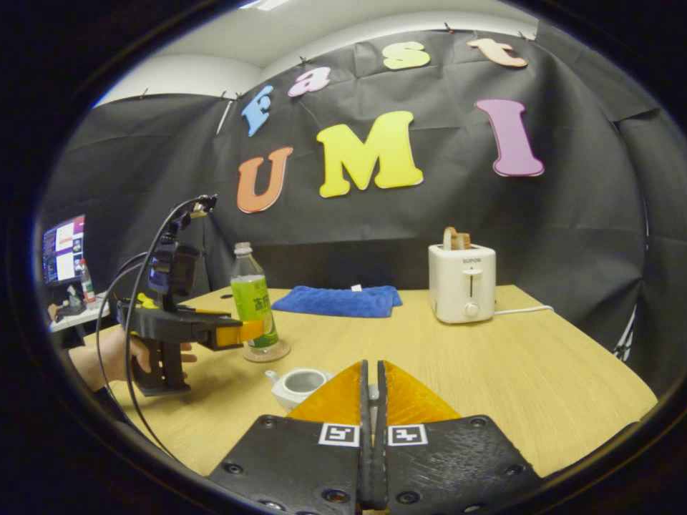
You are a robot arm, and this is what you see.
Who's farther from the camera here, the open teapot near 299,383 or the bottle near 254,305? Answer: bottle
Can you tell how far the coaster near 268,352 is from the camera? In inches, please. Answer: 14.6
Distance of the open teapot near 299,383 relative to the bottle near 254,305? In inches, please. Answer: 7.1
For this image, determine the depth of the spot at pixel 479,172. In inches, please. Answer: 22.3
